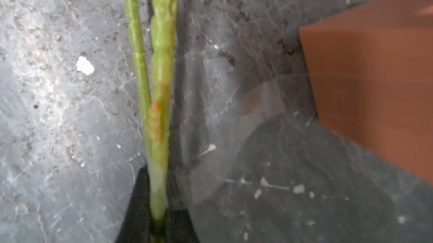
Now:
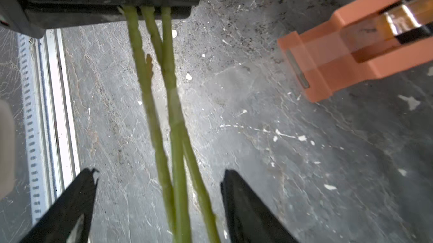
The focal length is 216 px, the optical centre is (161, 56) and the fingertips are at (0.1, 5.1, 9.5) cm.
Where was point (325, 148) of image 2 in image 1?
[326, 201]
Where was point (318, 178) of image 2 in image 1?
out of view
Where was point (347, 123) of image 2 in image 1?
[363, 161]
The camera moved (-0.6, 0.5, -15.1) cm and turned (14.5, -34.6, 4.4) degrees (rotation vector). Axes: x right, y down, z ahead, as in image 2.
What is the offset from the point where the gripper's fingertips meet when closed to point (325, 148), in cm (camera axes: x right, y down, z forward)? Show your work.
Same point in image 1: (326, 201)
Lens distortion: small
Without the rotation = (326, 201) rotated by (-14.5, 34.6, -4.4) degrees = (1460, 871)
Parallax in x = 1460 - 325 = 1135 px
Pixels from centre = 1460 - 161 = 1299 px
Depth = (focal length × move right - pixels from centre × move ahead) / parallax = (216 × (-0.6) - 1299 × (-15.1)) / 1135 = (-129.6 - (-19614.9)) / 1135 = 19485.3 / 1135 = 17.2 cm
Right of the camera ≈ 13.1 cm
Down from the camera ≈ 6.9 cm
Offset = (right, down, depth) - fingertips = (13.1, 6.9, 17.2) - (0.1, 5.1, 9.5) = (13.0, 1.8, 7.7) cm
Between the fingers? no
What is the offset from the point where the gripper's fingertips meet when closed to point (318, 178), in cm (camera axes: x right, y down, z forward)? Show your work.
Same point in image 1: out of view, so can't triangulate
Depth by eye ≈ 17.4 cm
Right of the camera ≈ 12.7 cm
Down from the camera ≈ 9.2 cm
Offset = (right, down, depth) - fingertips = (12.7, 9.2, 17.4) - (0.1, 5.1, 9.5) = (12.6, 4.1, 7.9) cm
Between the fingers? no
